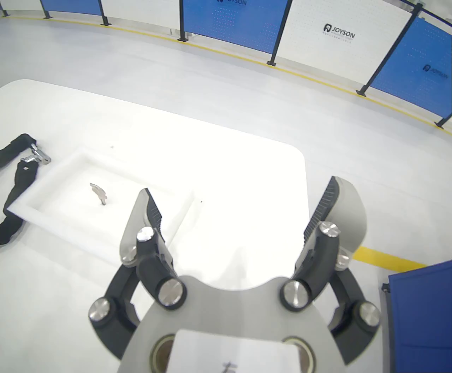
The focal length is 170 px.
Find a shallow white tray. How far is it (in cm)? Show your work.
Position in the image: (60, 202)
Opposite edges: (79, 247), (121, 163)
Apparent size = √((121 - 79)² + (247 - 163)²) = 94 px
Physical size ≈ 16.9 cm
Depth = focal length · physical size / apparent size = 170 · 16.9 / 94 = 30.6 cm
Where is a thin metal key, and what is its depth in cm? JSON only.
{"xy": [101, 193], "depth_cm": 29.9}
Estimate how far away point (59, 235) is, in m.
0.261
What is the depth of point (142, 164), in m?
0.380
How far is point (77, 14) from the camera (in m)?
2.629
